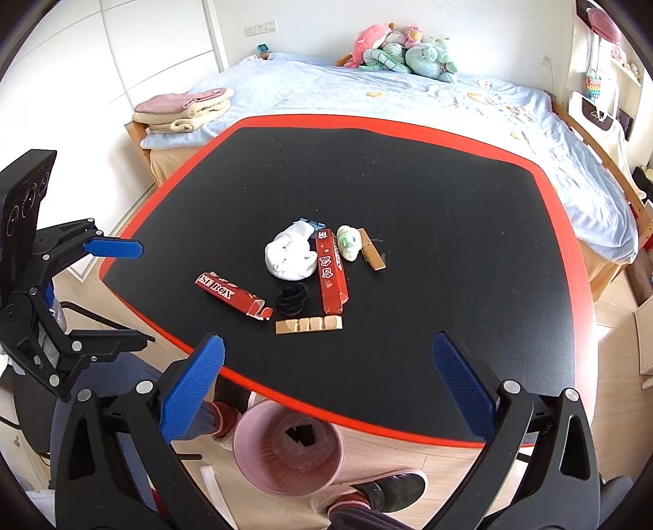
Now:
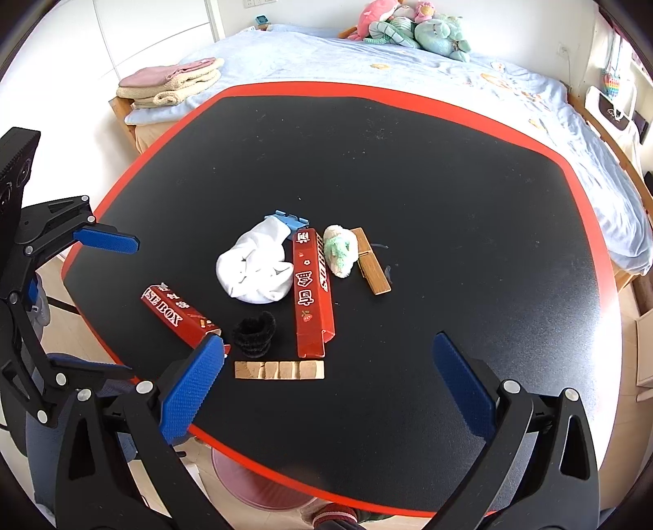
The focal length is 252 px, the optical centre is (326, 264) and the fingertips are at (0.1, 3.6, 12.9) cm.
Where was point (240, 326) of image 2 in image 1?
[282, 293]
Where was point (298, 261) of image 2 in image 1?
[320, 250]
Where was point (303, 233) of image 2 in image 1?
[322, 232]
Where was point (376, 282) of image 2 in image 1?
[375, 263]
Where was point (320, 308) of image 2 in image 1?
[337, 280]
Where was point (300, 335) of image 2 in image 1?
[325, 298]
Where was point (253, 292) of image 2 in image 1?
[289, 271]
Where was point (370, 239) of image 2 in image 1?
[370, 236]
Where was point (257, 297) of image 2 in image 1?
[293, 274]
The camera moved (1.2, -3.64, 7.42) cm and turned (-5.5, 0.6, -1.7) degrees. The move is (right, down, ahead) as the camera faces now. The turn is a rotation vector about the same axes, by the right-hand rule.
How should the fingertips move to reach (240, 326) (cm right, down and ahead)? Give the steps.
In image 1: (282, 293)
Lens distortion: small
With the camera's turn undone = (282, 293) rotated by (5.5, -0.6, 1.7) degrees = (279, 267)
Parallax in y = 267 - 326 = -59 px
Pixels from centre = 267 - 264 = 3 px
Depth = (focal length * move down - pixels from centre * move ahead) / parallax = (252 * (-3.64) - 3 * 7.42) / (-59) = (-917.28 - 22.26) / (-59) = -939.54 / (-59) = 15.9 cm
Right of the camera ~ -5.7 cm
Down from the camera ~ 4.2 cm
From the fingertips = (right, down, depth) - fingertips = (-5.7, 4.2, 15.9) - (0.1, 3.6, 12.9) = (-5.8, 0.6, 3.0) cm
Between the fingers? no
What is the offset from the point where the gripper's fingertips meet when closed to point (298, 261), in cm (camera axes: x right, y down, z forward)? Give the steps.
In image 1: (320, 250)
Lens distortion: small
With the camera's turn undone = (320, 250) rotated by (5.5, -0.6, 1.7) degrees = (318, 225)
Parallax in y = 225 - 261 = -36 px
Pixels from centre = 225 - 264 = -39 px
Depth = (focal length * move down - pixels from centre * move ahead) / parallax = (252 * (-3.64) - (-39) * 7.42) / (-36) = (-917.28 - (-289.38)) / (-36) = -627.9 / (-36) = 17.4 cm
Right of the camera = (x - centre x) * depth / focal length = (298 - 326) * 17.4 / 252 = -1.9 cm
Down from the camera = (y - centre y) * depth / focal length = (261 - 264) * 17.4 / 252 = -0.2 cm
From the fingertips = (right, down, depth) - fingertips = (-1.9, -0.2, 17.4) - (0.1, 3.6, 12.9) = (-2.0, -3.8, 4.5) cm
Between the fingers? no
